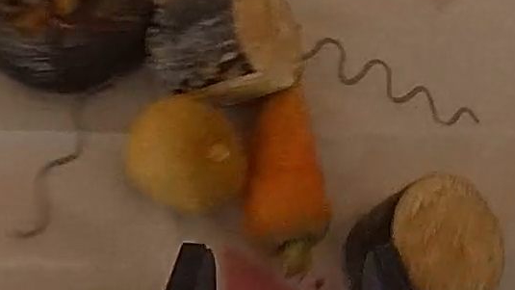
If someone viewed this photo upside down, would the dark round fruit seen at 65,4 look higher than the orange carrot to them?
no
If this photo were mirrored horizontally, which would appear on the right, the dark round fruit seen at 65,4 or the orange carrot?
the dark round fruit
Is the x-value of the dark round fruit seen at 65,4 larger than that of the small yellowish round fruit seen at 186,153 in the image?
no
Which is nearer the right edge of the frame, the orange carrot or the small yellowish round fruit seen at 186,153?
the orange carrot
